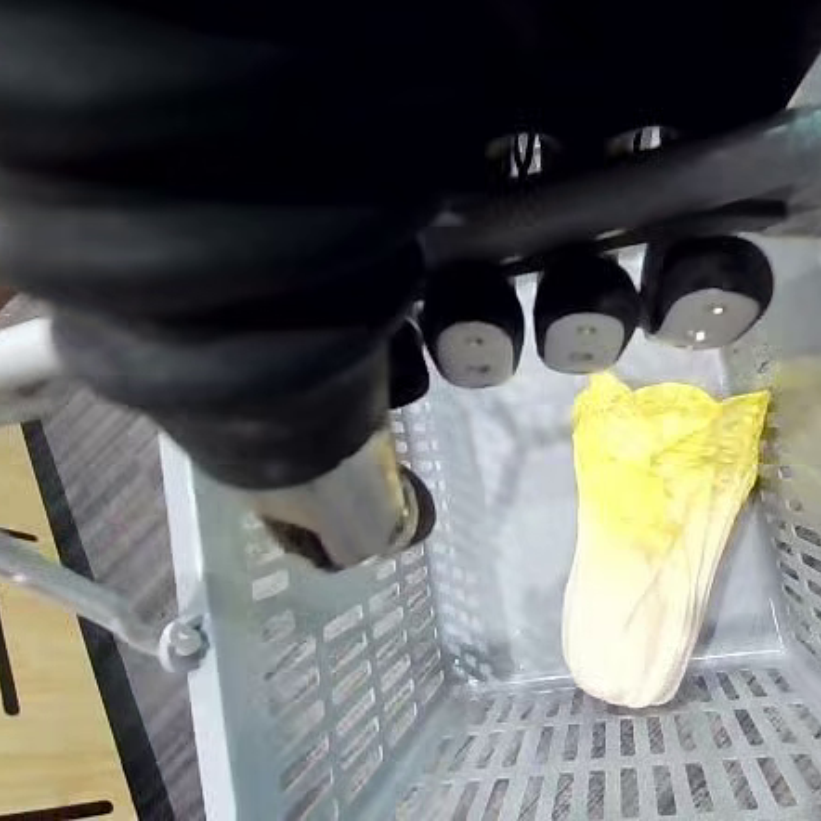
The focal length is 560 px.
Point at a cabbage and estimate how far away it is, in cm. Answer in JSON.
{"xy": [651, 522], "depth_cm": 30.5}
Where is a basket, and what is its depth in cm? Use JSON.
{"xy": [290, 675], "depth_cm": 23.0}
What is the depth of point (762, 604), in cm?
31.5
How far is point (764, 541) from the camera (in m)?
0.315
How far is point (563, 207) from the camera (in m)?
0.078
